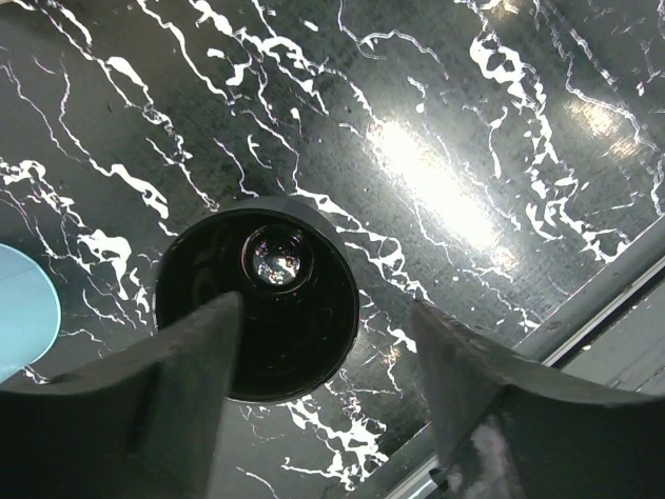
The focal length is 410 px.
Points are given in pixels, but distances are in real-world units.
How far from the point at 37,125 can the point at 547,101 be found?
1.217 feet

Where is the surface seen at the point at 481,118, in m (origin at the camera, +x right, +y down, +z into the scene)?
(0.109, -0.097, 0.302)

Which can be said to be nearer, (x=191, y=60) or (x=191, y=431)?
(x=191, y=431)

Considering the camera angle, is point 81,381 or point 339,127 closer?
point 81,381

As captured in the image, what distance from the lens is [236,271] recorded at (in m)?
0.257

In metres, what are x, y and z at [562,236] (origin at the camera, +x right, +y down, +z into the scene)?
(0.181, -0.010, 0.322)

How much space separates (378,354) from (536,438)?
283mm

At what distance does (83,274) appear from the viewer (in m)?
0.315

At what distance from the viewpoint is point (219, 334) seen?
118 millimetres

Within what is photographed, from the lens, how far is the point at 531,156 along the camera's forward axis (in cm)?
30.9

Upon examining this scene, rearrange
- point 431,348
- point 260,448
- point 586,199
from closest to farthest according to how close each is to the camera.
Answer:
1. point 431,348
2. point 586,199
3. point 260,448

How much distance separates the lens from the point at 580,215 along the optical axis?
319 millimetres

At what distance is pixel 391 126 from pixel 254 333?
177mm

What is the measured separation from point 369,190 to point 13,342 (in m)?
0.270

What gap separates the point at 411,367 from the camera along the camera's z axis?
0.341 meters

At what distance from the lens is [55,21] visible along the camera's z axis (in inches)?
11.00

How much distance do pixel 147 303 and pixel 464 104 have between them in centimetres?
28.5

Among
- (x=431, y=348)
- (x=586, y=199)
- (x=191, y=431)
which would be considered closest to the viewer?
(x=191, y=431)

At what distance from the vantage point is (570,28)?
0.292 metres

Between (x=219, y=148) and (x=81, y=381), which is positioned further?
(x=219, y=148)

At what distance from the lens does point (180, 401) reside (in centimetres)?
8.8

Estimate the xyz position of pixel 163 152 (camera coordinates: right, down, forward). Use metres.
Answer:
(-0.123, -0.071, 0.299)

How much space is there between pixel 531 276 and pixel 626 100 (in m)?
0.147
